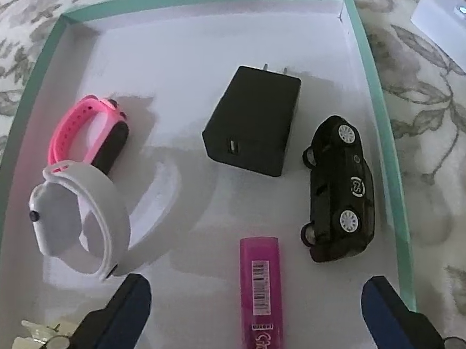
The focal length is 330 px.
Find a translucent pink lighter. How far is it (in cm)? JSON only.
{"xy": [260, 252], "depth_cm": 15.7}
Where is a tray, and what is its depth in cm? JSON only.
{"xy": [162, 53], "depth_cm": 21.9}
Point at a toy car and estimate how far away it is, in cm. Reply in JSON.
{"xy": [340, 228], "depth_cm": 13.7}
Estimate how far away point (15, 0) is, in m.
0.278
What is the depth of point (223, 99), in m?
0.169
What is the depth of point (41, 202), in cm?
13.4
